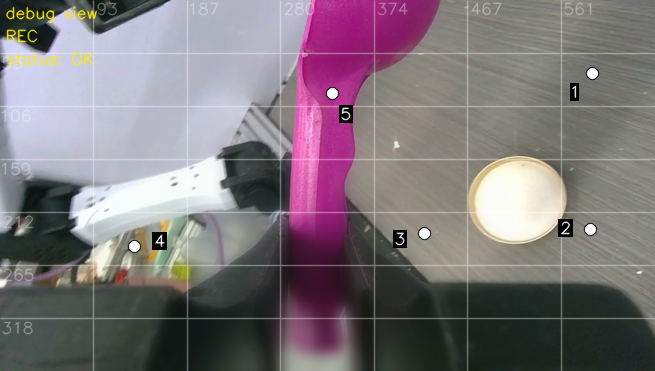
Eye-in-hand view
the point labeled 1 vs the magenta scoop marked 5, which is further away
the point labeled 1
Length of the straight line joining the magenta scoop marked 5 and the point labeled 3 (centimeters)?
30.6 centimetres
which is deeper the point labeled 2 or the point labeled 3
the point labeled 3
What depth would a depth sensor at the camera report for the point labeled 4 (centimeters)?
115.2 centimetres
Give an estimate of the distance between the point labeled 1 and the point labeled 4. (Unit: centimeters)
127.6 centimetres
